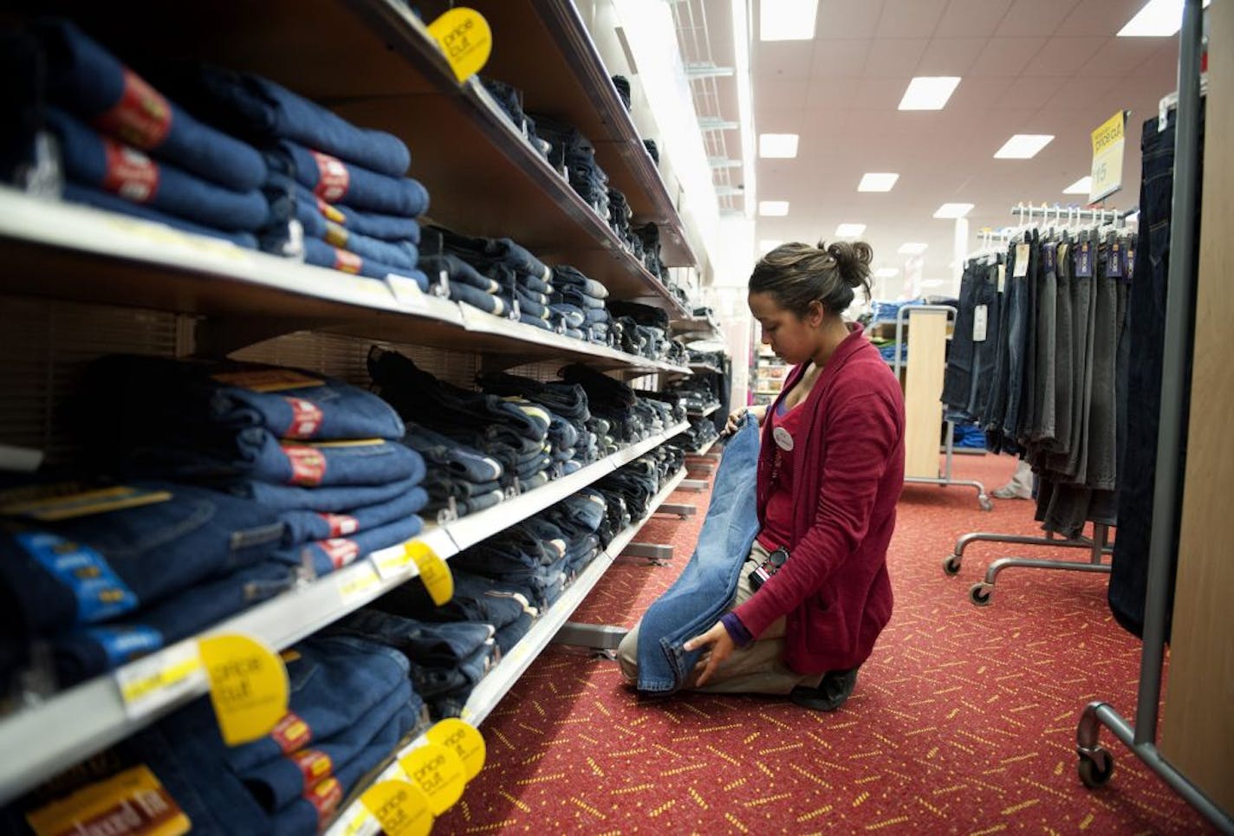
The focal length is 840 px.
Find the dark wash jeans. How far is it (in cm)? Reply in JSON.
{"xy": [1146, 378], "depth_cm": 149.9}
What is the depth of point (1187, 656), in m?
1.37
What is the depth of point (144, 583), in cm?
77.3
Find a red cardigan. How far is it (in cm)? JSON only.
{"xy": [837, 513], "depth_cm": 170.1}
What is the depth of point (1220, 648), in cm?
130.5
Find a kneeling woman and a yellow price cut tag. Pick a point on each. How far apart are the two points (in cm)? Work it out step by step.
Kneeling woman: pixel (811, 495), depth: about 182.5 cm
Yellow price cut tag: pixel (244, 686), depth: about 80.1 cm
Offset across the image: about 78.3 cm
Depth offset = 182.5 - 80.1 = 102.4 cm
Straight-line distance = sqrt(offset across the image^2 + depth offset^2) = sqrt(78.3^2 + 102.4^2) = 128.9 cm
